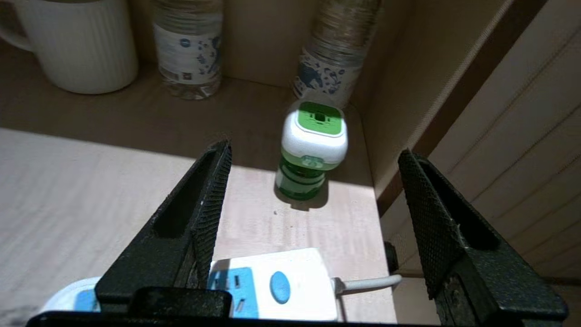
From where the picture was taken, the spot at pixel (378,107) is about 13.0 inches away.
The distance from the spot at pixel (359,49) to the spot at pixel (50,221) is 12.1 inches.
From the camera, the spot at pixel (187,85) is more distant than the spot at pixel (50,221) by 3.8 inches.
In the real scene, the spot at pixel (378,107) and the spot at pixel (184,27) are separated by 8.5 inches, point to point.
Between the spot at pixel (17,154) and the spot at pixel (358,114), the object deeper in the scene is the spot at pixel (358,114).
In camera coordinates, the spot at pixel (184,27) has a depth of 11.0 inches.
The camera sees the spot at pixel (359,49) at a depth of 11.5 inches.
